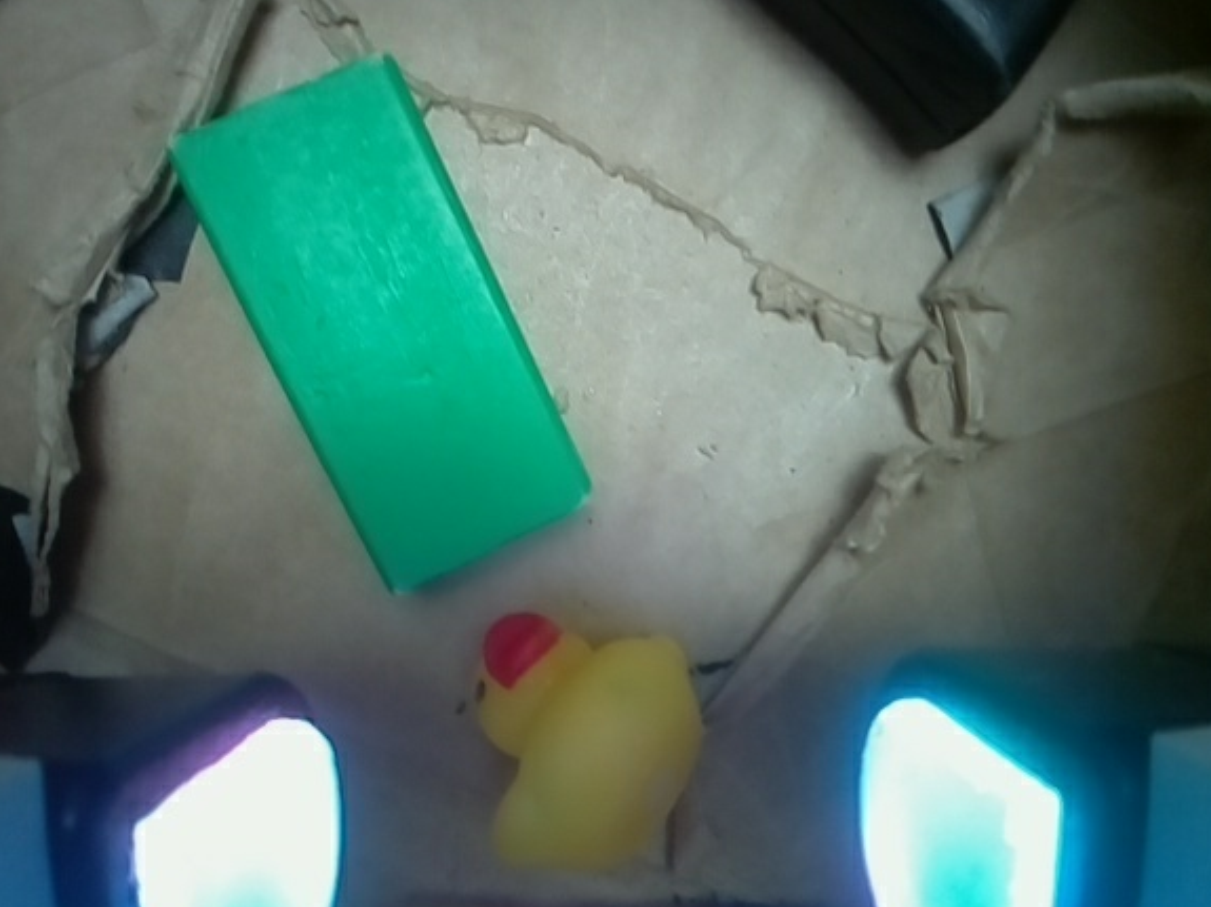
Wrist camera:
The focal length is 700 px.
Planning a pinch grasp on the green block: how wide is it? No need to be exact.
3 cm
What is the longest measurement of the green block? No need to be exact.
6 cm
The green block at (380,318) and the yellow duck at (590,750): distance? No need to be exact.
6 cm
